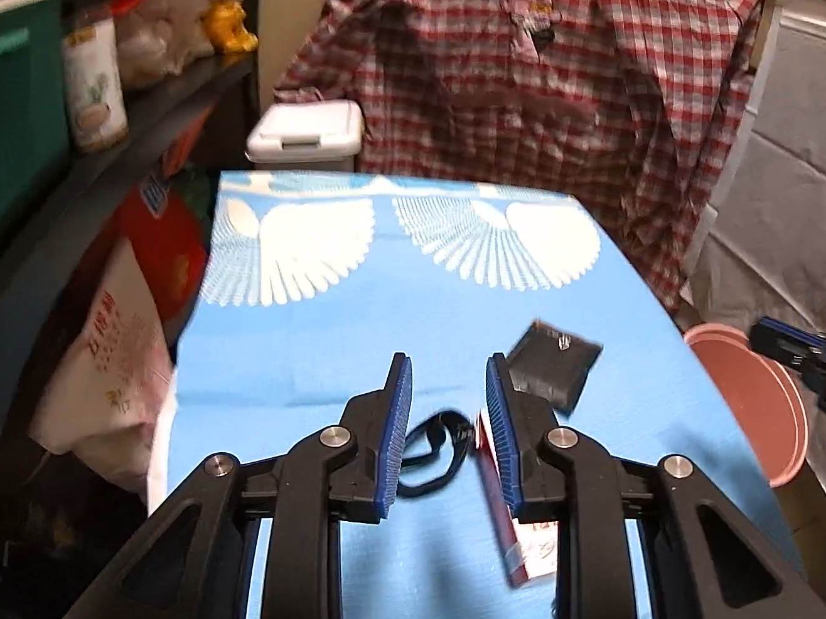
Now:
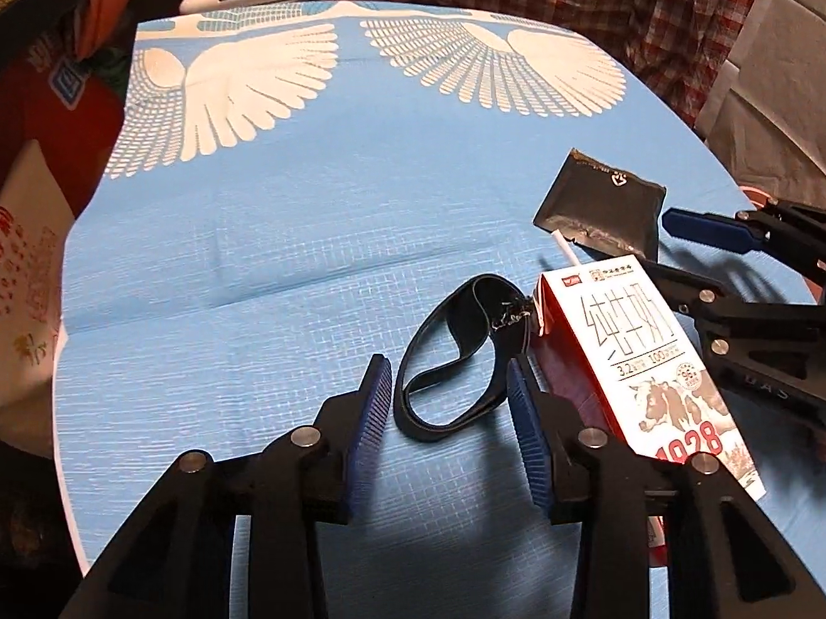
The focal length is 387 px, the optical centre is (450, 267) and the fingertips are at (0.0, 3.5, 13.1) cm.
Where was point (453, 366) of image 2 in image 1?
[428, 457]
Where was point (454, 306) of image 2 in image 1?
[430, 424]
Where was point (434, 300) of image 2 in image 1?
[420, 420]
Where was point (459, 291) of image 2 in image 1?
[432, 417]
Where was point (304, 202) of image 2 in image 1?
[346, 349]
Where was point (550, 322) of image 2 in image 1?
[482, 439]
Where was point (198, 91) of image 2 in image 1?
[270, 246]
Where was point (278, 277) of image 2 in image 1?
[327, 394]
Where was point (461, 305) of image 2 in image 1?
[434, 424]
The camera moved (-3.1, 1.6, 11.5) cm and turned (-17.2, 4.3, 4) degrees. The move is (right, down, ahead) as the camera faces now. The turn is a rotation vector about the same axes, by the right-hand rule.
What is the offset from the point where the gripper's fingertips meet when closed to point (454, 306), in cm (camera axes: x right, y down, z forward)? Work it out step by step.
In image 1: (430, 424)
Lens distortion: small
With the camera's turn undone = (430, 424) rotated by (17.2, -4.3, -4) degrees = (409, 302)
Shift in x = 409 − 454 = -45 px
Pixels from centre = 409 − 450 = -41 px
Depth = (focal length × move right − pixels from centre × move ahead) / shift = (387 × (-3.1) − (-41) × 11.5) / (-45) = (-1199.7 − (-471.5)) / (-45) = -728.2 / (-45) = 16.2 cm
Right of the camera = (x − centre x) × depth / focal length = (454 − 450) × 16.2 / 387 = 0.2 cm
Down from the camera = (y − centre y) × depth / focal length = (306 − 267) × 16.2 / 387 = 1.6 cm
From the fingertips = (right, down, depth) − fingertips = (0.2, 1.6, 16.2) − (0.0, 3.5, 13.1) = (0.2, -1.9, 3.1) cm
Between the fingers? no
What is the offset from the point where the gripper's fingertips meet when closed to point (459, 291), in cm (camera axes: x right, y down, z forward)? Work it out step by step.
In image 1: (432, 417)
Lens distortion: small
With the camera's turn undone = (432, 417) rotated by (17.2, -4.3, -4) degrees = (411, 296)
Shift in x = 411 − 459 = -48 px
Pixels from centre = 411 − 450 = -39 px
Depth = (focal length × move right − pixels from centre × move ahead) / shift = (387 × (-3.1) − (-39) × 11.5) / (-48) = (-1199.7 − (-448.5)) / (-48) = -751.2 / (-48) = 15.7 cm
Right of the camera = (x − centre x) × depth / focal length = (459 − 450) × 15.7 / 387 = 0.4 cm
Down from the camera = (y − centre y) × depth / focal length = (291 − 267) × 15.7 / 387 = 1.0 cm
From the fingertips = (right, down, depth) − fingertips = (0.4, 1.0, 15.7) − (0.0, 3.5, 13.1) = (0.4, -2.5, 2.6) cm
Between the fingers? no
